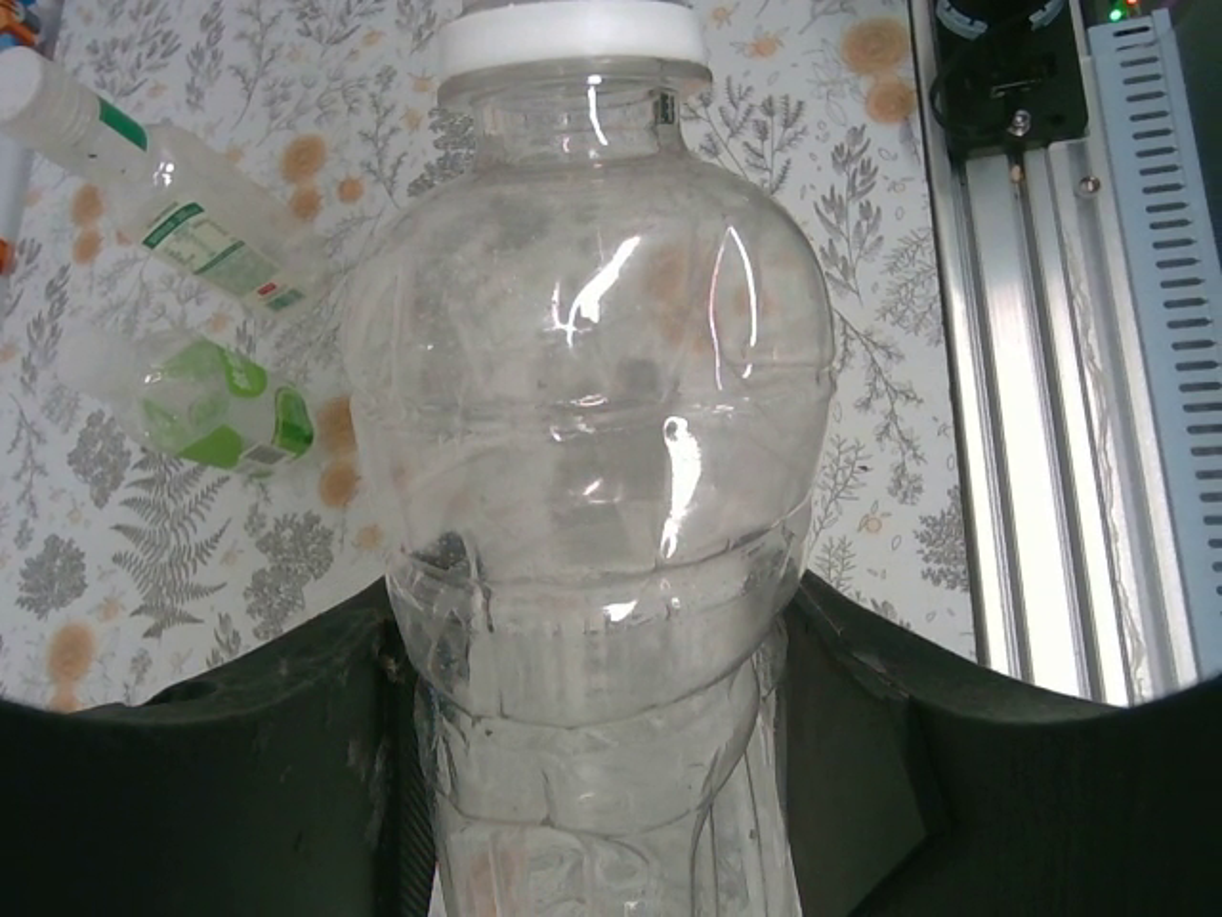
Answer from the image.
[request] Which one would be too big for the other's tight-fitting case, the white cap seen at (100, 362) or the labelled bottle seen at (197, 402)?
[reply] The labelled bottle
[request] If one were laid flat on top of the other, which could end up completely hidden from above, the white cap seen at (100, 362) or the labelled bottle seen at (197, 402)?
[reply] The white cap
